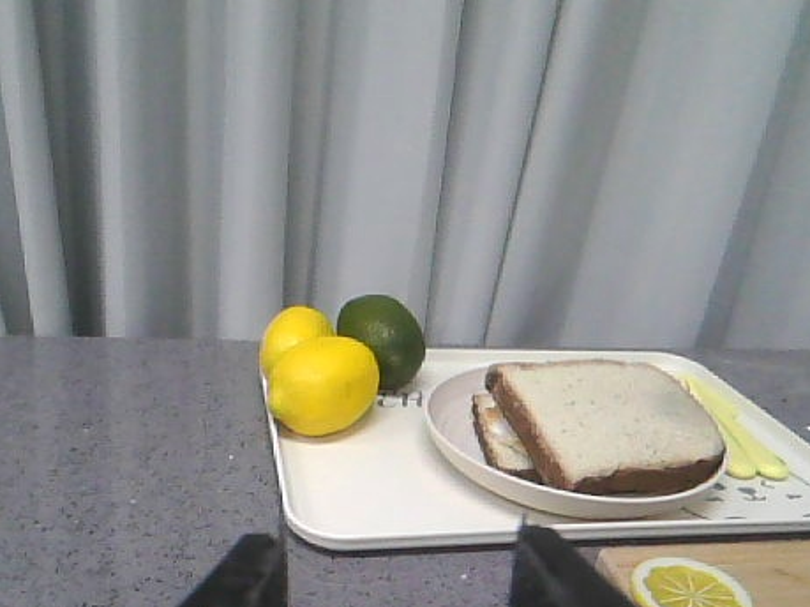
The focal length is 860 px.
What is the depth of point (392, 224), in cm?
71.3
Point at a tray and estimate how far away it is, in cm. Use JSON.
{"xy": [371, 487], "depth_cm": 52.4}
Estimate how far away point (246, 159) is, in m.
0.673
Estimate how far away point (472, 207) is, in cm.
72.6
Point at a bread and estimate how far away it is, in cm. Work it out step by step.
Pixel: (602, 426)
Edge pixels: (510, 427), (715, 427)
Apparent span = 715 - 510 = 205 px
Actual span ≈ 13.6 cm
Distance from the camera = focal length · actual span / apparent span = 860 · 13.6 / 205 = 57.1 cm
